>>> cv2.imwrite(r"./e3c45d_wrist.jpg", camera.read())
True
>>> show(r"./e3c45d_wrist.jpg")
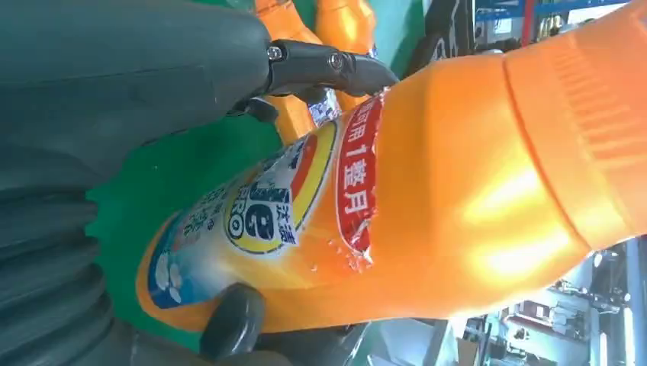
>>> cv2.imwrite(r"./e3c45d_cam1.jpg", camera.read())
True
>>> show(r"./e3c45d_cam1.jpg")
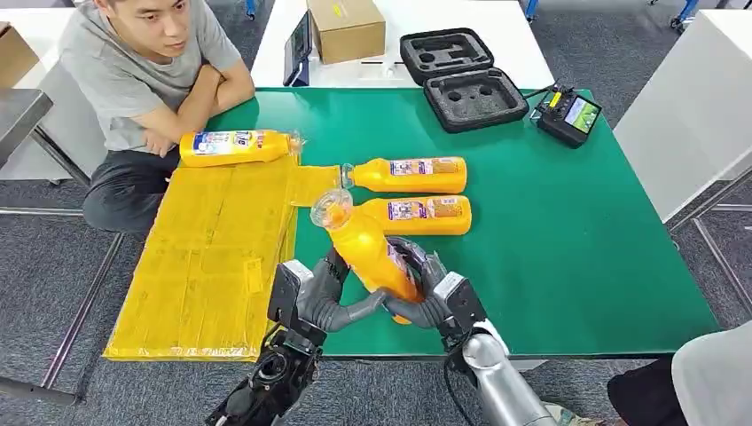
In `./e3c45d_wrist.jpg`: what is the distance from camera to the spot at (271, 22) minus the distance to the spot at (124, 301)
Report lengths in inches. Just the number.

1.7

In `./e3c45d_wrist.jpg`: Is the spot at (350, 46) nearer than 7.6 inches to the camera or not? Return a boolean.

False

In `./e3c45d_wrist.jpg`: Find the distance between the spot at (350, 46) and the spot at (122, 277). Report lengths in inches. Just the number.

13.3

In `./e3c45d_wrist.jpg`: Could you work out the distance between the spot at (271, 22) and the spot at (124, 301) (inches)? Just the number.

10.7

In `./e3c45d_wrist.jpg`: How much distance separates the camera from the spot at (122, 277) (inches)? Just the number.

10.2

